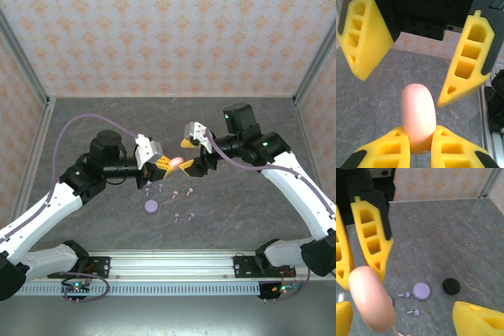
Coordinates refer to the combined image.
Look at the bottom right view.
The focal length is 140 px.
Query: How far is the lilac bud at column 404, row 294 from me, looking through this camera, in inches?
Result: About 15.7 in
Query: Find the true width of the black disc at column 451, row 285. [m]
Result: About 0.049 m
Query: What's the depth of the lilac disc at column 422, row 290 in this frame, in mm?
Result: About 397 mm
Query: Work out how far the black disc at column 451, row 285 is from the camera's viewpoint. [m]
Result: About 0.406 m
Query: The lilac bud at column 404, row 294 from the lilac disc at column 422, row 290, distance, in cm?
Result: About 5.1 cm
